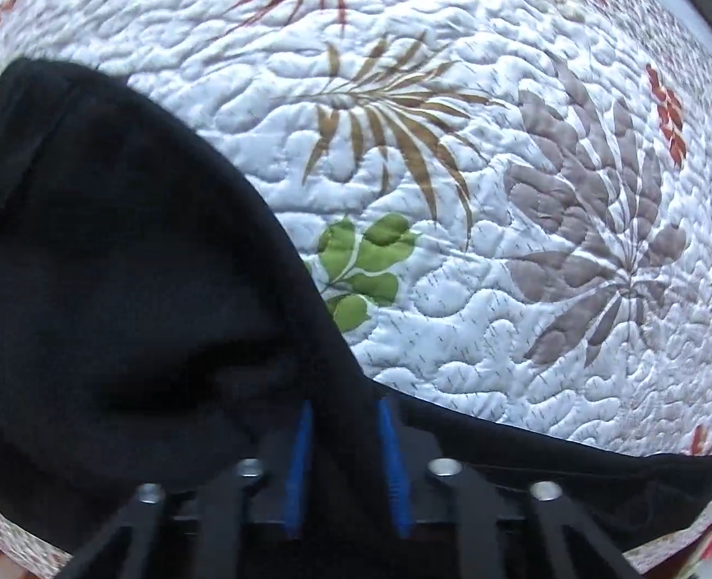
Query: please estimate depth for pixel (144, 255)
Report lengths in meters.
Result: 0.126
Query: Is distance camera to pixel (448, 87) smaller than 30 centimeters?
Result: Yes
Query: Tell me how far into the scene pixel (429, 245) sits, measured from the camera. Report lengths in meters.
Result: 0.141
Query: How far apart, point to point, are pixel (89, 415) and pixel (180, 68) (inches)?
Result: 6.7
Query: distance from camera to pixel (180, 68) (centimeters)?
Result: 11.8
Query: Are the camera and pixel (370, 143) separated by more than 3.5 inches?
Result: Yes
